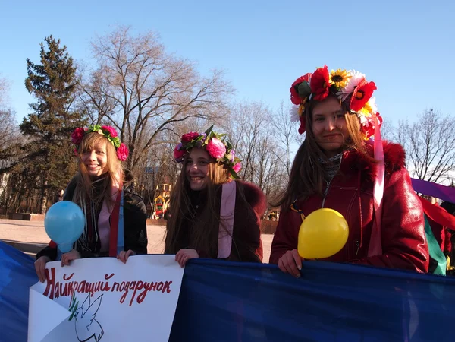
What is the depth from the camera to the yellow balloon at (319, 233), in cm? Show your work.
Edge pixels: (298, 233), (348, 233)
Actual size across the view ≈ 21.0 cm
Size in the image = 348 - 298 = 50 px
Focal length ≈ 410 px
Depth = focal length · actual size / size in the image = 410 · 21.0 / 50 = 172.2 cm
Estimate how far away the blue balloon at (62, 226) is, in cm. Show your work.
Edge pixels: (64, 200), (64, 253)
Actual size across the view ≈ 33.8 cm
Size in the image = 253 - 200 = 53 px
Depth = focal length · actual size / size in the image = 410 · 33.8 / 53 = 261.5 cm
